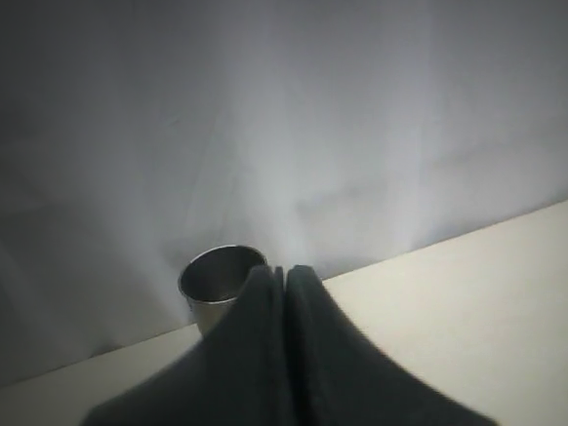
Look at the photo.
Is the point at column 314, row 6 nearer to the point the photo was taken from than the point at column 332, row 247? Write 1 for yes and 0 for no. 1
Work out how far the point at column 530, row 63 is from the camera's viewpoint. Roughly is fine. Roughly 24 inches
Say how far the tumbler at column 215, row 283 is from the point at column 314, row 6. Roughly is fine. Roughly 12 inches
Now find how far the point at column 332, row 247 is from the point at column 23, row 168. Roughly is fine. Roughly 15 inches
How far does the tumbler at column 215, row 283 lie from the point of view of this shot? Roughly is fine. Roughly 20 inches
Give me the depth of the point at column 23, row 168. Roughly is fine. Roughly 19 inches
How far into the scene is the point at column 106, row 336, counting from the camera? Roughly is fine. Roughly 24 inches
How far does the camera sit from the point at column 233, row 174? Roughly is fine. Roughly 22 inches
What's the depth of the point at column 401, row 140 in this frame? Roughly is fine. Roughly 24 inches
